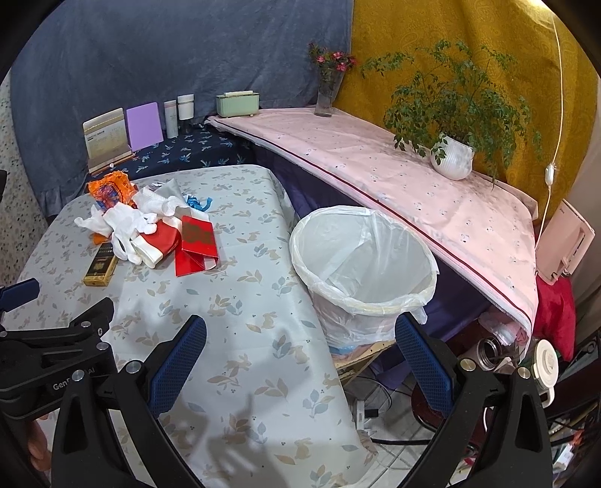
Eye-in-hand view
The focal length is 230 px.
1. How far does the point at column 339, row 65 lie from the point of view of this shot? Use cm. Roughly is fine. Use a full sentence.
In this image, the depth of the point at column 339, row 65 is roughly 87 cm.
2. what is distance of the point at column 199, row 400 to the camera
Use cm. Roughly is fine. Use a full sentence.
The range from the camera to the point at column 199, row 400 is 19 cm.
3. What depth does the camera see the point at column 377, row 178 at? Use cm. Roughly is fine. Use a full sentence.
The camera sees the point at column 377, row 178 at a depth of 53 cm.
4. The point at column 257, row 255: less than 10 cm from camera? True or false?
False.
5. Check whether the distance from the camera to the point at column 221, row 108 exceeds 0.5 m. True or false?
True.
